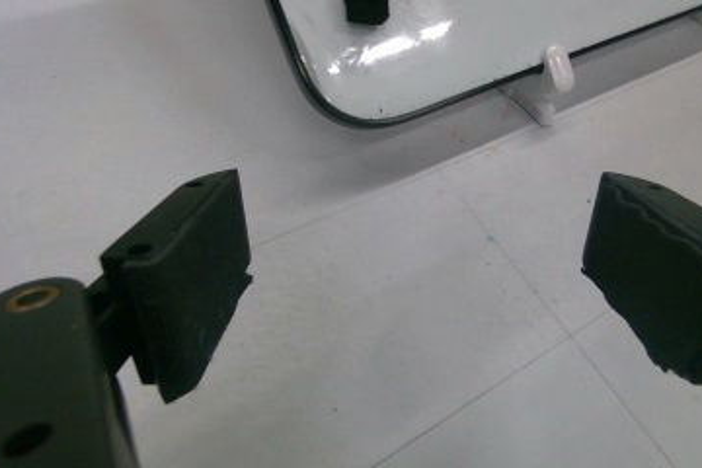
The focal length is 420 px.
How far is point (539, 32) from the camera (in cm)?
19.6
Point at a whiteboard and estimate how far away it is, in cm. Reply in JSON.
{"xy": [385, 73], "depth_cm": 17.0}
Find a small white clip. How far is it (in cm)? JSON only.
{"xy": [537, 88], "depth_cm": 21.0}
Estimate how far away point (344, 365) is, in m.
0.149
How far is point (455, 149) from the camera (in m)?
0.209
